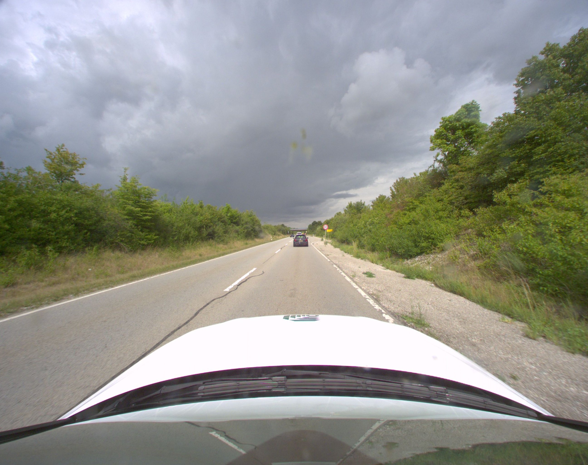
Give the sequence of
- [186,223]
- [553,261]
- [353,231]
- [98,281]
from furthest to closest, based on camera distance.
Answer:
[353,231] > [186,223] > [98,281] > [553,261]

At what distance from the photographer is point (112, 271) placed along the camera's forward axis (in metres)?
10.6

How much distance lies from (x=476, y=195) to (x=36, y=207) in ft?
66.0

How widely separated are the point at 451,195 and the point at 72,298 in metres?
16.9

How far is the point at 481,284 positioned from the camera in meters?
5.75

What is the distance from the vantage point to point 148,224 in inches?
604

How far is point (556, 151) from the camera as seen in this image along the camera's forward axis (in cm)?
768

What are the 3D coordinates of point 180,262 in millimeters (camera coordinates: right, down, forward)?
(-7140, 1862, 13393)

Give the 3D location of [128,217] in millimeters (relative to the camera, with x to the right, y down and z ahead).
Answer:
(-11251, -917, 14557)

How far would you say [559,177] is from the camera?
6647 mm

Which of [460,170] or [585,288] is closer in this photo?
[585,288]

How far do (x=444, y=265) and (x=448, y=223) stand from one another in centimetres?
322

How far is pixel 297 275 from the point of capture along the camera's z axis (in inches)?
317

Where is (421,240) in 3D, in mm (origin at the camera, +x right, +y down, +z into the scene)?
(6066, 452, 10820)

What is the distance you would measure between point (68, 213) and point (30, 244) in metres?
1.96

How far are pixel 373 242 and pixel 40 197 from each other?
703 inches

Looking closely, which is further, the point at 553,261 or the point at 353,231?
the point at 353,231

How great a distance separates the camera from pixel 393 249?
12832mm

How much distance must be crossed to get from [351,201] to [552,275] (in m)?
49.7

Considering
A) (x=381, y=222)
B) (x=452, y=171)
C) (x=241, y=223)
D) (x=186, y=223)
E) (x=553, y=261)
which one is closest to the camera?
(x=553, y=261)

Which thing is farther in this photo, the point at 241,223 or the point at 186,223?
the point at 241,223

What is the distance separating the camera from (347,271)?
29.0ft

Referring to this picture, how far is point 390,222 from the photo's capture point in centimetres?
1809
